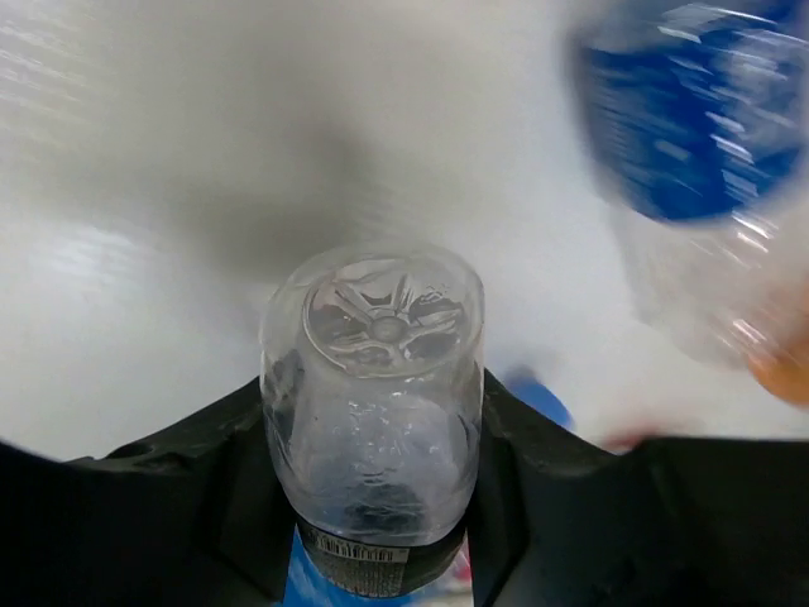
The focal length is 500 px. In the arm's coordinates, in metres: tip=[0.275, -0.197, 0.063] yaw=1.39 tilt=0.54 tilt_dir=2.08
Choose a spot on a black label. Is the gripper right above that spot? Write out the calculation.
Black label: pixel (377, 565)
Going straight down, the gripper lands at: (326, 276)
Error right in the image ≈ -0.024 m (measured in the arm's xy plane; from this camera angle, the point appears right of the landing spot)
Error up in the image ≈ 0.000 m
Image right, in the arm's axes = (cos(yaw), sin(yaw)) = (cos(1.39), sin(1.39)) = (0.180, 0.984)
Image up, in the arm's axes = (-sin(yaw), cos(yaw)) = (-0.984, 0.180)
Move = error right × image right + error up × image up = -0.024 × (0.180, 0.984) + 0.000 × (-0.984, 0.180) = (-0.004, -0.024) m
Goal = tip + move = (0.275, -0.197) + (-0.004, -0.024) = (0.271, -0.221) m
Distance to move = √((-0.004)² + (-0.024)²) = 0.024 m
Lined up (within 0.02 m)? 0.024 ≥ 0.02, so no
